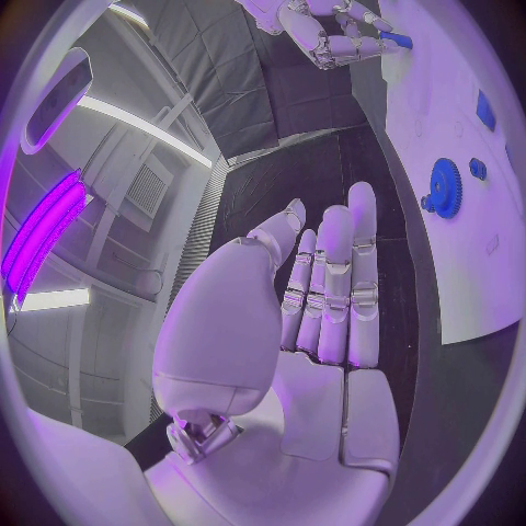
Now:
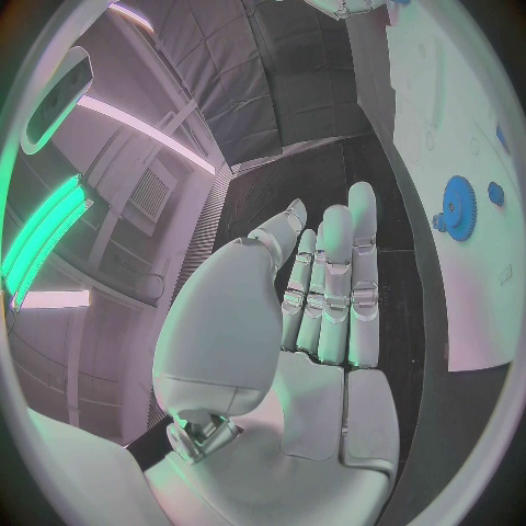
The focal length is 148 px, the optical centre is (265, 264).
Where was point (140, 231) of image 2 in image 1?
[138, 228]
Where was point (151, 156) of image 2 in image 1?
[147, 151]
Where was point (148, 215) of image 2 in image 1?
[145, 211]
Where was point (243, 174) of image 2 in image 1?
[240, 167]
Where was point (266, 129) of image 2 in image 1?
[262, 122]
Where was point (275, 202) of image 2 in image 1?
[272, 193]
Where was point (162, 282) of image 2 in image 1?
[161, 277]
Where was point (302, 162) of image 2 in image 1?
[299, 154]
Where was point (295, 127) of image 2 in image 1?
[291, 119]
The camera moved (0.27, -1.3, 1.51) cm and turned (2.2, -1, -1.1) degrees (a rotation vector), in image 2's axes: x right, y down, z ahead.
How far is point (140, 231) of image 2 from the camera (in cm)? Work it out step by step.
In image 1: (138, 228)
Lens distortion: too large to triangulate
Depth by eye ~ 144.1 cm
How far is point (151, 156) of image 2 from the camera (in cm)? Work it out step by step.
In image 1: (147, 151)
Lens distortion: too large to triangulate
Depth by eye ~ 122.5 cm
